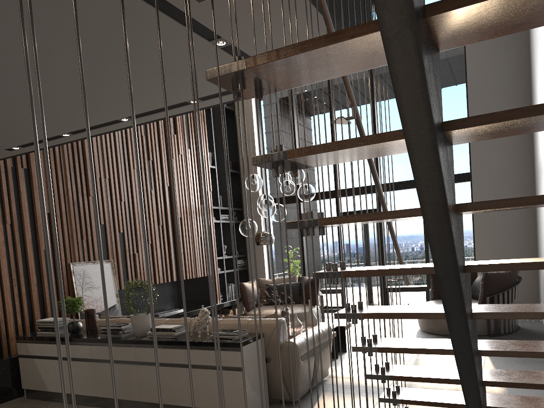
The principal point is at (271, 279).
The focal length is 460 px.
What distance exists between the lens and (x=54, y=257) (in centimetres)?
587

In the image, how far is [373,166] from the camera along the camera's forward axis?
2517 millimetres

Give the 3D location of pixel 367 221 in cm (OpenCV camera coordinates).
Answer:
(36, -22, 173)

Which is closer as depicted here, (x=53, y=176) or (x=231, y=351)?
(x=231, y=351)

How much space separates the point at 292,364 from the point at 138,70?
257 cm

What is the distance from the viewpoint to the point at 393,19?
38.4 inches

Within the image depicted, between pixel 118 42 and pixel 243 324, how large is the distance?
2483 mm

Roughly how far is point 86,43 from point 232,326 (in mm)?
2546

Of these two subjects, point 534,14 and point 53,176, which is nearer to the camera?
point 534,14

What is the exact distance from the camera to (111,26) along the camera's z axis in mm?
2386

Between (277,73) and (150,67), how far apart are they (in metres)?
1.91

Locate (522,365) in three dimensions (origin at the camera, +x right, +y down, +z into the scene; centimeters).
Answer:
(265, 91, 491)

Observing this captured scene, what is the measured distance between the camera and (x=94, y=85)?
3180mm

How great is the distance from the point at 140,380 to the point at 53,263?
2.45 metres

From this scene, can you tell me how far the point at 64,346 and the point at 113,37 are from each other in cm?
327

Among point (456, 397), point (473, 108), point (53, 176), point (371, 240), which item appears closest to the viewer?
point (456, 397)

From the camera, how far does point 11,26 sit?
7.60 ft

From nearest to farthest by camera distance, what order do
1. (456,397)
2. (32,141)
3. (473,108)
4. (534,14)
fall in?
1. (534,14)
2. (456,397)
3. (32,141)
4. (473,108)

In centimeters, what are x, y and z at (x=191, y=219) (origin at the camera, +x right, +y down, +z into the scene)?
(-146, -110, 841)

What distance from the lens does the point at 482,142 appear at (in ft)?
26.6

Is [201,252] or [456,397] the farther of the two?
[201,252]

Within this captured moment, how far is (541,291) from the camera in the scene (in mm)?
7227

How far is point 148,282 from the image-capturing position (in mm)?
1007
